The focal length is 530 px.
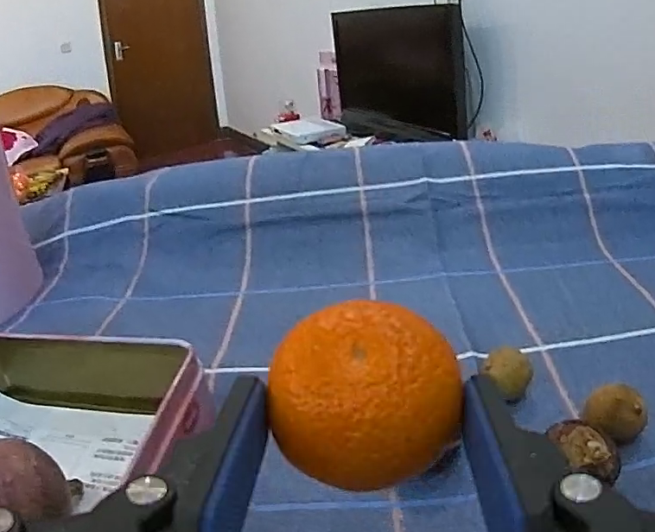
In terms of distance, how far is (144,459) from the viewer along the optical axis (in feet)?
0.552

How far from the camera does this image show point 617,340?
0.262 meters

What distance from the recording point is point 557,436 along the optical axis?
184 mm

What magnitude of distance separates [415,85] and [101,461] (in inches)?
67.28

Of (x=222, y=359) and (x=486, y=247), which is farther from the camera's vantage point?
(x=486, y=247)

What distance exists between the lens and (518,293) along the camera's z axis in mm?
323

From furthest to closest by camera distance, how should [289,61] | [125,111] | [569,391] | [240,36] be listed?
[125,111]
[240,36]
[289,61]
[569,391]

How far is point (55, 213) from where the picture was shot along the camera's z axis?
44.8cm

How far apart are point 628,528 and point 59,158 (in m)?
3.336

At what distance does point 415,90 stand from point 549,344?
160.6 cm

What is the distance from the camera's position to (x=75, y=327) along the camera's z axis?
13.26 inches

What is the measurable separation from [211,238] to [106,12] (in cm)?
407.9

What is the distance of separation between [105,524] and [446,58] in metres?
1.664

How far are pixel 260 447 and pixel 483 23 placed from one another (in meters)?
1.717

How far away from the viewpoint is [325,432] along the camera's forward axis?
10.6 centimetres

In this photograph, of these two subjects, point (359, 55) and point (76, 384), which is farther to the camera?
point (359, 55)

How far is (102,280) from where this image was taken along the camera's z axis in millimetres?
397

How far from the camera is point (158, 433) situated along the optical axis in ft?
0.591

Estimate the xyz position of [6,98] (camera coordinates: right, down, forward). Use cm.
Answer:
(-235.1, -119.2, 318.8)

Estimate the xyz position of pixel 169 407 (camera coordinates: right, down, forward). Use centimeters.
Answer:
(-6.1, 5.4, 19.3)

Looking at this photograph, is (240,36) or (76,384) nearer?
(76,384)

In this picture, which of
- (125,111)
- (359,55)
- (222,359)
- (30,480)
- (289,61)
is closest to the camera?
(30,480)

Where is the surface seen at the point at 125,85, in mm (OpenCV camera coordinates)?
(-1632, -1423, 3842)
